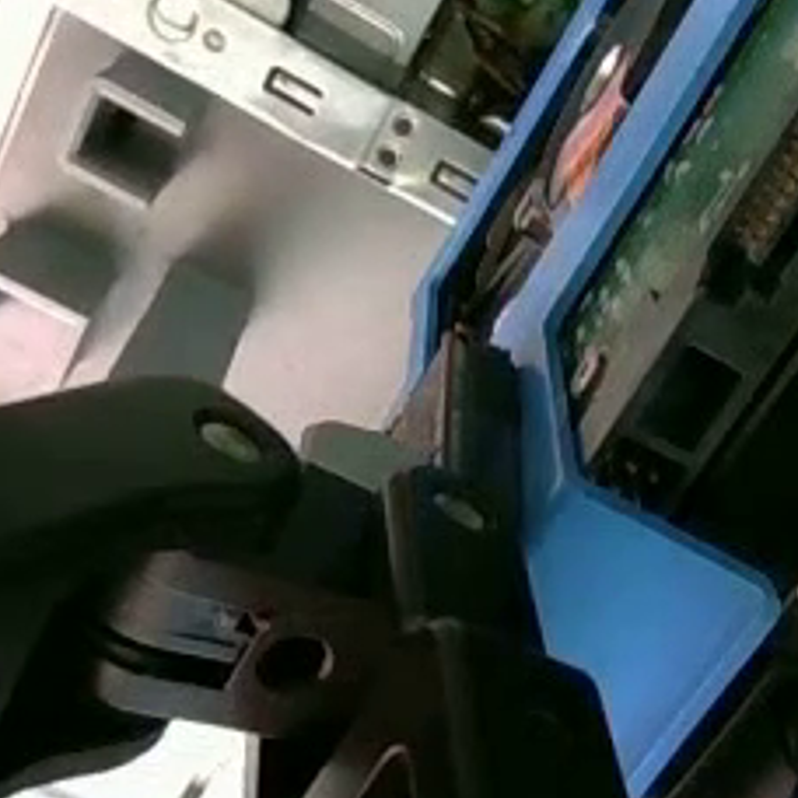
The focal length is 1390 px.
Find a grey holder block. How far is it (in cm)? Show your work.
Position in the image: (138, 117)
Edges: (85, 107), (179, 154)
Size in pixels = √((179 - 85)² + (154 - 107)²) = 105 px
True size ≈ 3.2 cm
Distance from the camera = focal length × true size / size in pixels = 1390 × 3.2 / 105 = 42.4 cm
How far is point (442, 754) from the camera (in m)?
0.087
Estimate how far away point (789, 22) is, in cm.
13.5
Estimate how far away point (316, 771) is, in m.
0.113
